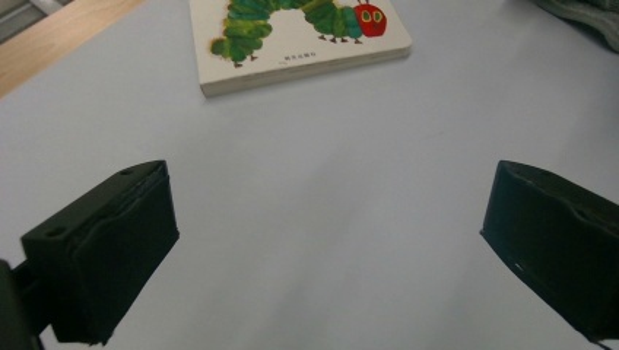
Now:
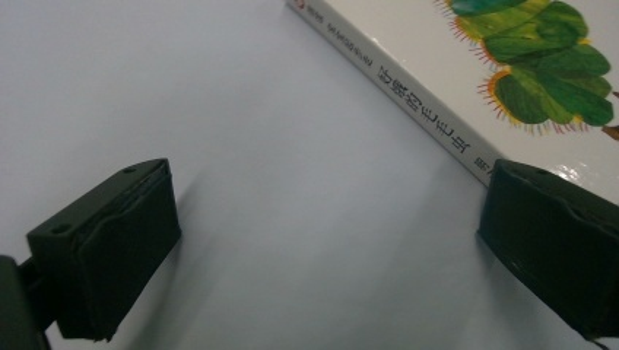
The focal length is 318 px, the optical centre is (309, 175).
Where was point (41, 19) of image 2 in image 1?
[193, 156]
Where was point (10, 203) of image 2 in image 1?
[182, 267]
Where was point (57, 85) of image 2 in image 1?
[202, 200]
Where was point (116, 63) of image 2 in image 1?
[233, 189]
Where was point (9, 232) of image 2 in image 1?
[182, 283]
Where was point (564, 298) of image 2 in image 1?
on the gripper
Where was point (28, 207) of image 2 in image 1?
[190, 270]
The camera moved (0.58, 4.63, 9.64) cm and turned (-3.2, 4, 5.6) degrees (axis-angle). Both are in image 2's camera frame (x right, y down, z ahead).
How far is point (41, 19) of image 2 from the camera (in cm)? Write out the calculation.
Same point in image 1: (193, 156)
Lens distortion: small
Corrected for the turn = (193, 156) rotated by (3.2, -4, -5.6) degrees = (164, 150)
Shift in y = 150 - 19 = 131 px
Pixels from centre = 150 - 175 = -25 px
Depth = (focal length * move down - pixels from centre * move ahead) / shift = (318 * 4.63 - (-25) * 9.64) / 131 = (1472.34 - (-241)) / 131 = 1713.34 / 131 = 13.1 cm
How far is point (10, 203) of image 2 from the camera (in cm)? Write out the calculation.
Same point in image 1: (182, 267)
Lens distortion: small
Corrected for the turn = (182, 267) rotated by (3.2, -4, -5.6) degrees = (167, 264)
Shift in x = 167 - 10 = 157 px
Pixels from centre = 167 - 309 = -142 px
Depth = (focal length * move right - pixels from centre * move ahead) / shift = (318 * 0.58 - (-142) * 9.64) / 157 = (184.44 - (-1368.88)) / 157 = 1553.32 / 157 = 9.9 cm
